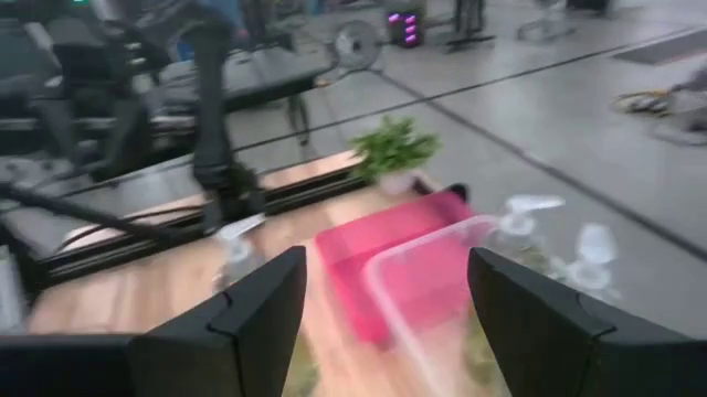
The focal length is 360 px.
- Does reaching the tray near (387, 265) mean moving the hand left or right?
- right
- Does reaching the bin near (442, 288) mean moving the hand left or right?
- right
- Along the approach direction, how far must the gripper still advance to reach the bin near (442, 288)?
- 287mm
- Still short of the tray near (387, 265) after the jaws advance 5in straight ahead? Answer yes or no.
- yes
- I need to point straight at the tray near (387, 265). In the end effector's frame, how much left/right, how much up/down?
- right by 28mm / down by 151mm
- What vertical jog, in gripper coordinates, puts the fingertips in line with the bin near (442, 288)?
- down by 205mm
